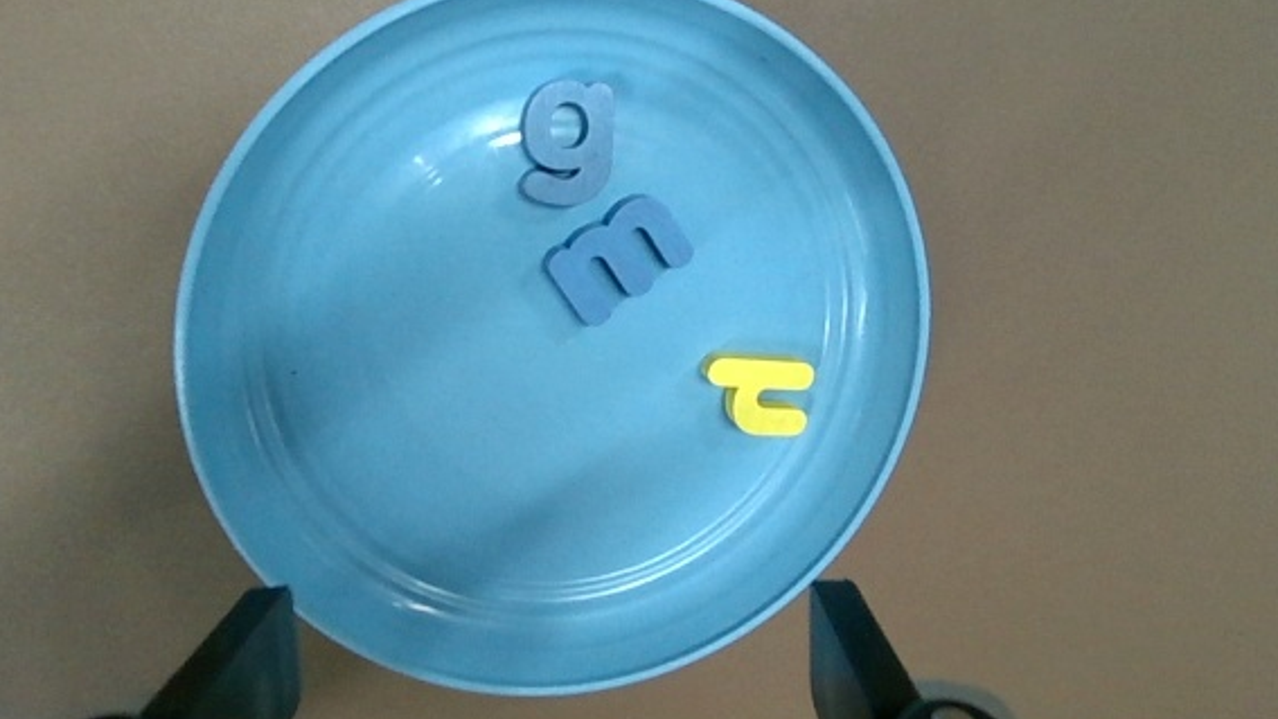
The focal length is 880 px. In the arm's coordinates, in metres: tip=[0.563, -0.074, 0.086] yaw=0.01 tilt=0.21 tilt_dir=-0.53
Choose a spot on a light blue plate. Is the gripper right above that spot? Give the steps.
Light blue plate: at (296, 409)
Spot straight below the gripper: (516, 424)
Error right in the picture ~ -0.058 m
Error up in the picture ~ 0.012 m
Picture right, in the arm's axes = (cos(yaw), sin(yaw)) = (cos(0.01), sin(0.01)) = (1.000, 0.010)
Picture up, in the arm's axes = (-sin(yaw), cos(yaw)) = (-0.010, 1.000)
Move = error right * picture right + error up * picture up = -0.058 * (1.000, 0.010) + 0.012 * (-0.010, 1.000) = (-0.058, 0.011) m
New position = tip + move = (0.563, -0.074) + (-0.058, 0.011) = (0.505, -0.063) m
Length of the move = sqrt((-0.058)**2 + 0.011**2) = 0.059 m
Lined up (within 0.02 m)? 0.059 >= 0.02, so no
